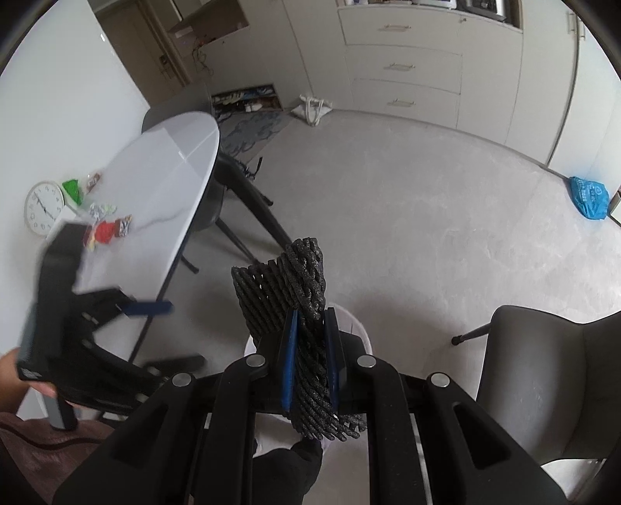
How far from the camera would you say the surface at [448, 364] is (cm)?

75.2 cm

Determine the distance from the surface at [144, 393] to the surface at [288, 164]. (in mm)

1624 mm

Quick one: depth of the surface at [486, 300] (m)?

0.823 m

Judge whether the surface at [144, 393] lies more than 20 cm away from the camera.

No

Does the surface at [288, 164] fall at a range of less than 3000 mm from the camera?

Yes

